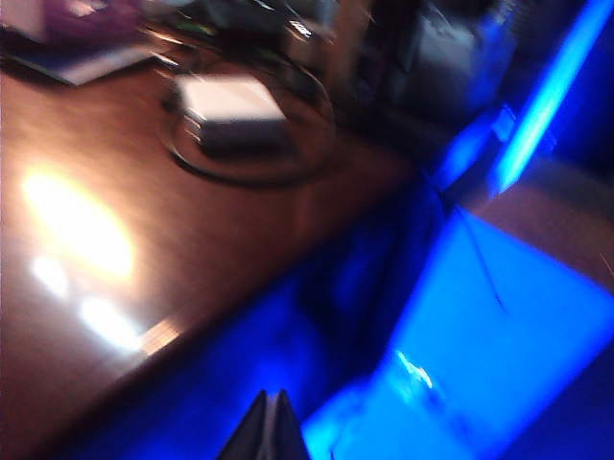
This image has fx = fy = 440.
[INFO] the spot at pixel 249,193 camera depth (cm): 34
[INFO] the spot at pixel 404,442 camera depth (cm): 45
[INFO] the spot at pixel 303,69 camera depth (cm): 49
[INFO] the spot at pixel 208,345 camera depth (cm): 24
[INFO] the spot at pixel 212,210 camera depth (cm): 32
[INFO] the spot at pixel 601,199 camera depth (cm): 36
